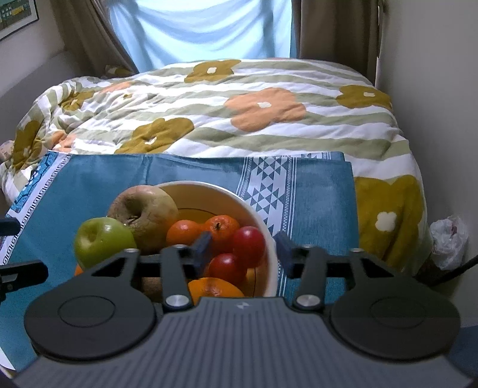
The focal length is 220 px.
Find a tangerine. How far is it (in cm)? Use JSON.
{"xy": [223, 228], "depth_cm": 20.1}
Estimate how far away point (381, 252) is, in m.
0.384
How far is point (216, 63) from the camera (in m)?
1.071
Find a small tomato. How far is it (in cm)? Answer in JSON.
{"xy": [249, 245], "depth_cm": 17.8}
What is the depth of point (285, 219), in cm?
23.8
